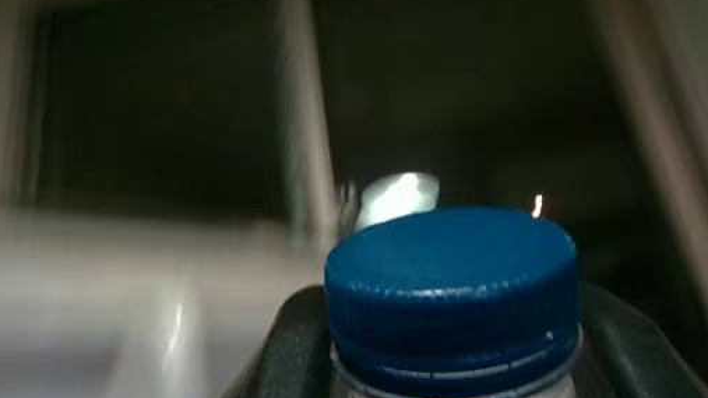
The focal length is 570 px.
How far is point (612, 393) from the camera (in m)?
0.064
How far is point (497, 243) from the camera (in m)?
0.068
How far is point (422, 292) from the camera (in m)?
0.059
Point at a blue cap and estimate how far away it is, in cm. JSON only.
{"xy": [453, 279], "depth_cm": 6.0}
